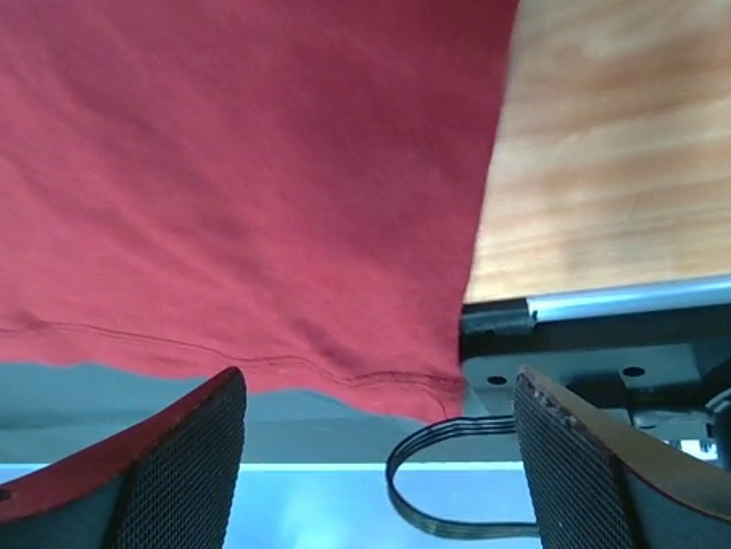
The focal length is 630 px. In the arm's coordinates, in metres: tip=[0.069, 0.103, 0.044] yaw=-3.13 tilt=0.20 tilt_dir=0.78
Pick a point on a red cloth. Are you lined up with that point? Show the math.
Red cloth: pixel (187, 140)
Spot straight below the gripper: (398, 273)
Offset right in the image ≈ -0.048 m
Offset up in the image ≈ 0.041 m
Image right, in the arm's axes = (cos(yaw), sin(yaw)) = (cos(-3.13), sin(-3.13)) = (-1.000, -0.012)
Image up, in the arm's axes = (-sin(yaw), cos(yaw)) = (0.012, -1.000)
Move = offset right * image right + offset up * image up = -0.048 * (-1.000, -0.012) + 0.041 * (0.012, -1.000) = (0.048, -0.040) m
Target = tip + move = (0.069, 0.103) + (0.048, -0.040) = (0.117, 0.063) m
Distance to move = sqrt(0.048^2 + (-0.040)^2) = 0.062 m
Lined up (within 0.02 m)? 0.062 >= 0.02, so no
